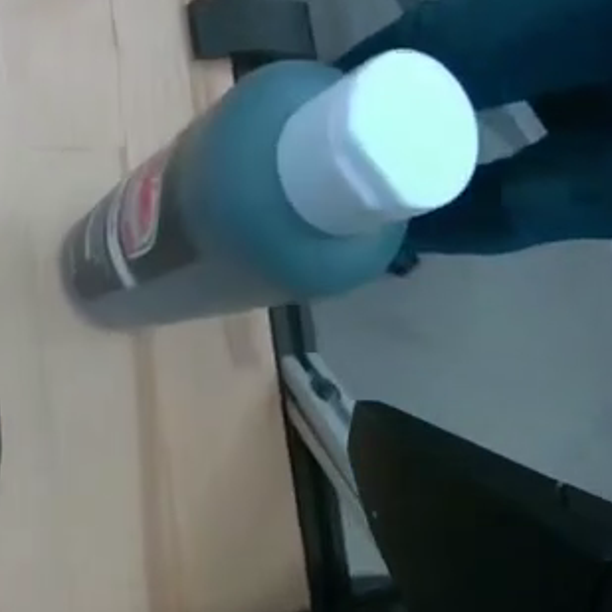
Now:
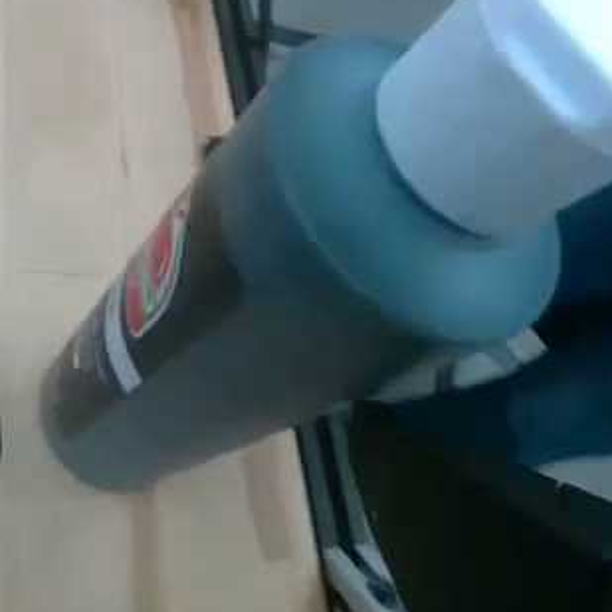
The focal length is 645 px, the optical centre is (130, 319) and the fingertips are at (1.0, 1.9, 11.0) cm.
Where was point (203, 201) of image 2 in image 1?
[170, 183]
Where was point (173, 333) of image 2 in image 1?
[155, 265]
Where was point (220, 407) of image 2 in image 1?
[192, 306]
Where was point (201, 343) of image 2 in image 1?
[174, 274]
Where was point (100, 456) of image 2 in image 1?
[110, 316]
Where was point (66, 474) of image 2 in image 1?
[83, 324]
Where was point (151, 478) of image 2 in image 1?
[149, 328]
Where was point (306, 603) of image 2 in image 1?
[266, 399]
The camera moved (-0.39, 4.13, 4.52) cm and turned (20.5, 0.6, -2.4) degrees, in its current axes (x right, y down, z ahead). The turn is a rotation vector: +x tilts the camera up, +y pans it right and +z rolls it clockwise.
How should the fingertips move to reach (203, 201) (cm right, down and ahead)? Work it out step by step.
Match in image 1: (170, 183)
Lens distortion: small
Corrected for the turn = (170, 183) rotated by (-20.5, -0.6, 2.4) degrees = (164, 418)
Shift in y = 418 - 201 = 217 px
Pixels from centre = 418 - 319 = 99 px
Depth = (focal length * move down - pixels from centre * move ahead) / shift = (645 * 4.13 - 99 * 4.52) / 217 = (2663.85 - 447.48) / 217 = 2216.37 / 217 = 10.2 cm
Right of the camera = (x - centre x) * depth / focal length = (203 - 130) * 10.2 / 645 = 1.2 cm
Down from the camera = (y - centre y) * depth / focal length = (201 - 319) * 10.2 / 645 = -1.9 cm
From the fingertips = (right, down, depth) - fingertips = (1.2, -1.9, 10.2) - (1.0, 1.9, 11.0) = (0.2, -3.8, -0.8) cm
Would the fingertips close on that exact spot? no
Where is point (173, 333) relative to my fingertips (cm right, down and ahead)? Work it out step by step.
Match in image 1: (155, 265)
Lens distortion: small
Corrected for the turn = (155, 265) rotated by (-20.5, -0.6, 2.4) degrees = (146, 501)
Shift in y = 501 - 333 = 168 px
Pixels from centre = 501 - 319 = 182 px
Depth = (focal length * move down - pixels from centre * move ahead) / shift = (645 * 4.13 - 182 * 4.52) / 168 = (2663.85 - 822.64) / 168 = 1841.21 / 168 = 11.0 cm
Right of the camera = (x - centre x) * depth / focal length = (173 - 130) * 11.0 / 645 = 0.7 cm
Down from the camera = (y - centre y) * depth / focal length = (333 - 319) * 11.0 / 645 = 0.2 cm
From the fingertips = (right, down, depth) - fingertips = (0.7, 0.2, 11.0) - (1.0, 1.9, 11.0) = (-0.3, -1.7, 0.0) cm
Would the fingertips close on that exact spot? maybe
